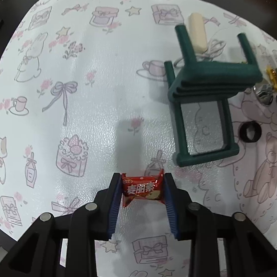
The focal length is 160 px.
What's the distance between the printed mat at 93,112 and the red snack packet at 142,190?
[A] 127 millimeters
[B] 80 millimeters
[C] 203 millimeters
B
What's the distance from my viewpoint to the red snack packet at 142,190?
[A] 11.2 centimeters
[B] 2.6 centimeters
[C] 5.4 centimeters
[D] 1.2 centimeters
A
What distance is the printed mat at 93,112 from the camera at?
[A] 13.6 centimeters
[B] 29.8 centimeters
A
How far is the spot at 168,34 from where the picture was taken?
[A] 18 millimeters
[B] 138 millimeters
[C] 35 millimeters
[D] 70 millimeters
B
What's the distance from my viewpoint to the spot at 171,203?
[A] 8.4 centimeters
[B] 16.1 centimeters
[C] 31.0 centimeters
A
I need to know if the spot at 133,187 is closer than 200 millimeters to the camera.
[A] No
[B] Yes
B
